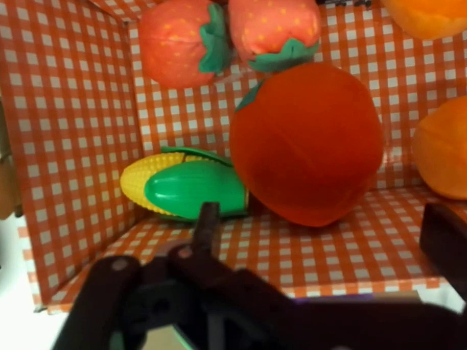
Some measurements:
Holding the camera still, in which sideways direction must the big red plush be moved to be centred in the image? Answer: left
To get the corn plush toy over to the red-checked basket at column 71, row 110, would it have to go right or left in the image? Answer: left
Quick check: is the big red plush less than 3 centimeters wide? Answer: no
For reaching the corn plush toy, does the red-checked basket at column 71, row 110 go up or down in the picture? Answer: down
